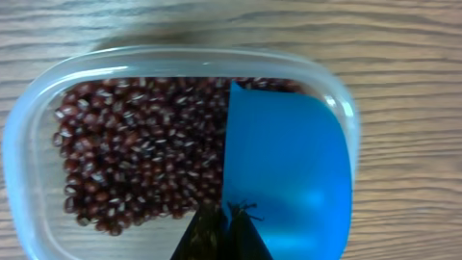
**right of the claw: the blue scoop seen at (295, 178)?**
yes

